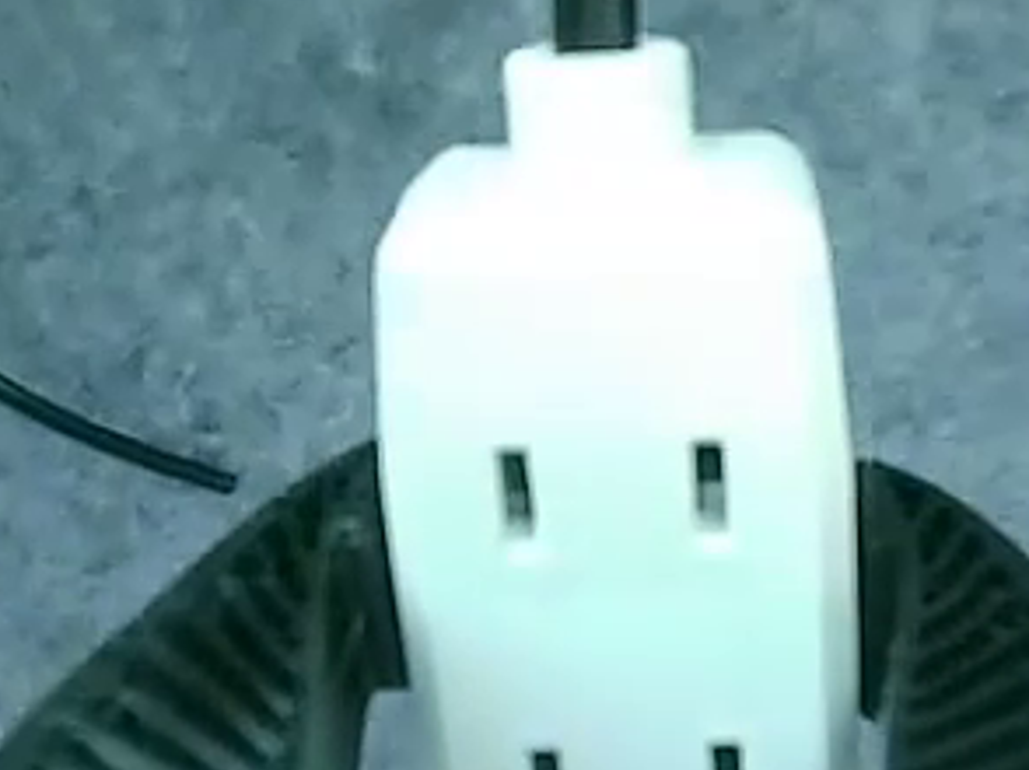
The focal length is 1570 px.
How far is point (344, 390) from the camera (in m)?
0.247
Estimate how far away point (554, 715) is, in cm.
11.5
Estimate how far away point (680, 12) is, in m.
0.220
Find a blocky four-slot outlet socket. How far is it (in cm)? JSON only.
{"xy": [600, 393], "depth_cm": 10.9}
